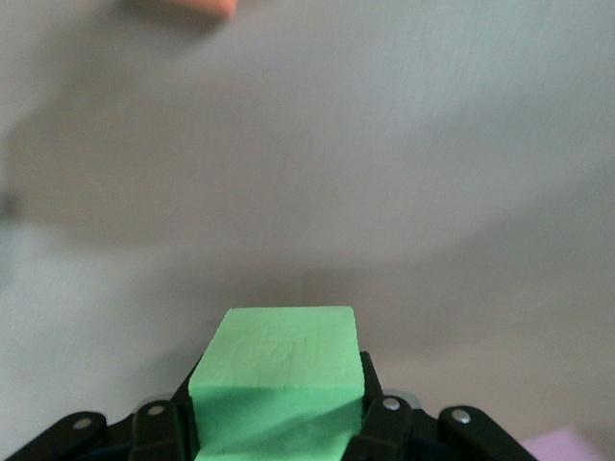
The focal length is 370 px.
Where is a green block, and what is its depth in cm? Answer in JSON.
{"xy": [276, 388], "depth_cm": 11.7}
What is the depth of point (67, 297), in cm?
25.6
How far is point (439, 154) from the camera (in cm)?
22.2
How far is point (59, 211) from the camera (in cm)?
24.7
